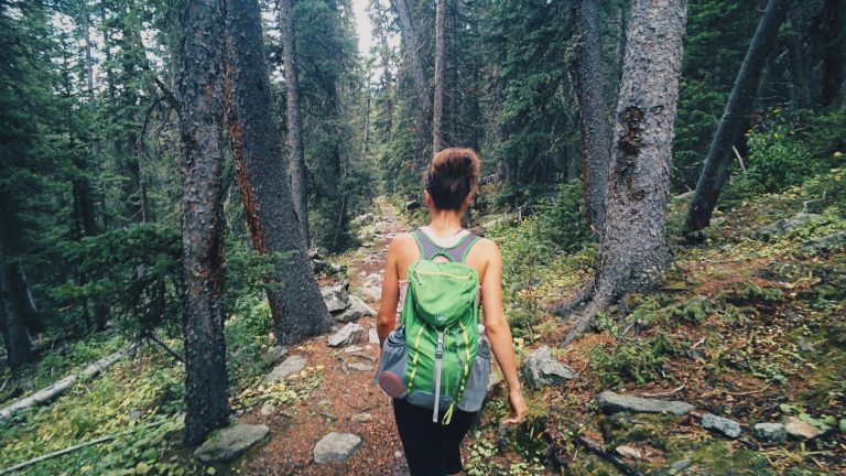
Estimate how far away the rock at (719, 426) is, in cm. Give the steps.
Edge pixels: (700, 417), (741, 433)
Actual size: about 34.4 cm
Size in pixels = sqrt((741 - 700)^2 + (433 - 417)^2) = 44 px
Focal length: about 370 px
Depth = focal length * actual size / size in pixels = 370 * 34.4 / 44 = 289.3 cm
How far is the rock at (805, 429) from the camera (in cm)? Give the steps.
Edge pixels: (783, 419), (821, 434)
Actual size: about 28.7 cm
Size in pixels = sqrt((821 - 783)^2 + (434 - 419)^2) = 41 px
Depth = focal length * actual size / size in pixels = 370 * 28.7 / 41 = 259.0 cm
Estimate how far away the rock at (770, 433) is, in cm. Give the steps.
Edge pixels: (754, 431), (787, 432)
Actual size: about 23.6 cm
Size in pixels = sqrt((787 - 754)^2 + (432 - 431)^2) = 33 px
Depth = focal length * actual size / size in pixels = 370 * 23.6 / 33 = 264.6 cm
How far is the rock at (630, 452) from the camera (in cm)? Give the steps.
Edge pixels: (614, 449), (643, 457)
Actual size: about 23.3 cm
Size in pixels = sqrt((643 - 614)^2 + (457 - 449)^2) = 30 px
Depth = focal length * actual size / size in pixels = 370 * 23.3 / 30 = 287.4 cm
